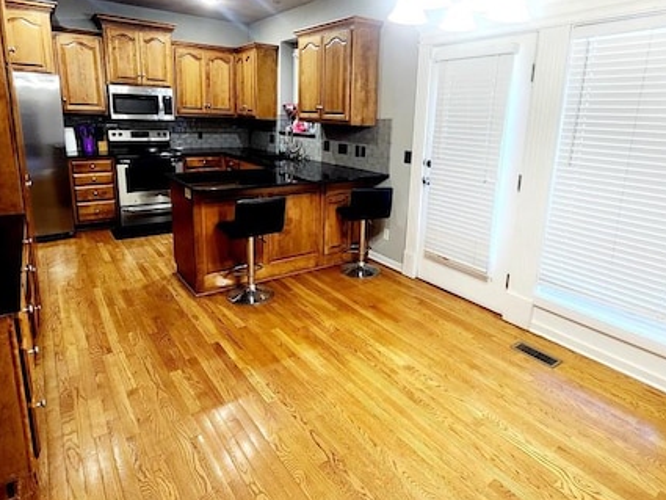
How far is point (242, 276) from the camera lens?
141 inches

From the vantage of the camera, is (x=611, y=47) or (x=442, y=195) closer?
(x=611, y=47)

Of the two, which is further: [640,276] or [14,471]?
[640,276]

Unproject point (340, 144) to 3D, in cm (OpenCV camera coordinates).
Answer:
(9, -118, 446)

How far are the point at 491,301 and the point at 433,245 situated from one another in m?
0.69

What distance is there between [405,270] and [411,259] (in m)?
0.14

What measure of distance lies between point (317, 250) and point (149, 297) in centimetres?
147

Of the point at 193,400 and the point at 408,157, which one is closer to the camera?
the point at 193,400

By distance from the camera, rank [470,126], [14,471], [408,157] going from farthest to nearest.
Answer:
1. [408,157]
2. [470,126]
3. [14,471]

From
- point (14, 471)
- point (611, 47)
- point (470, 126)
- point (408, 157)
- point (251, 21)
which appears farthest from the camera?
point (251, 21)

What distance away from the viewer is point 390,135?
380cm

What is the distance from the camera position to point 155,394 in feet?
7.56

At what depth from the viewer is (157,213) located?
501 centimetres

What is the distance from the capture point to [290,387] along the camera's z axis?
236 cm

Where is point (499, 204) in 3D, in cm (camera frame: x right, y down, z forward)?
(124, -35, 300)

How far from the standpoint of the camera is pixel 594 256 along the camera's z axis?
2524mm

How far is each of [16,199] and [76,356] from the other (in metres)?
0.98

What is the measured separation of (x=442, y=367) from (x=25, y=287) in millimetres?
2188

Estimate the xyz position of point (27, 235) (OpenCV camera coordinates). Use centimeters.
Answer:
(-172, -9, 240)

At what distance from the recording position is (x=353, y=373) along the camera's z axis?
2495 millimetres

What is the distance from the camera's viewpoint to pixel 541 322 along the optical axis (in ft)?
9.46

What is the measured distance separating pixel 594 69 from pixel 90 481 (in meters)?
3.26

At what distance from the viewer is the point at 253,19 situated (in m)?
5.63
